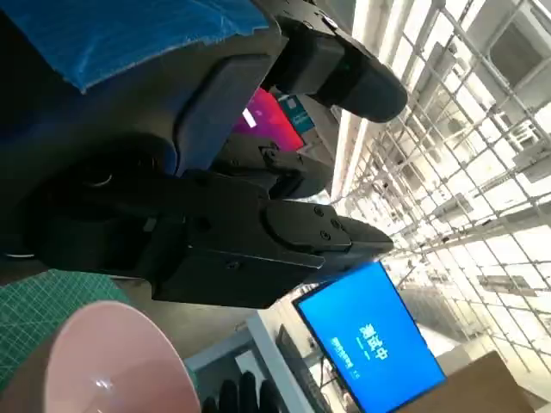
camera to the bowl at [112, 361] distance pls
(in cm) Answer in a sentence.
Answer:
Measured from the camera, the bowl at [112, 361] is 33.7 cm away.
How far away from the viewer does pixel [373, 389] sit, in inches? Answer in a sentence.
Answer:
Looking through the camera, pixel [373, 389] is about 48.7 in away.
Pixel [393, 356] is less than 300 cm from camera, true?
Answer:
Yes
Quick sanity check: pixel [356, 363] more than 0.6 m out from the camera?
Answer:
Yes
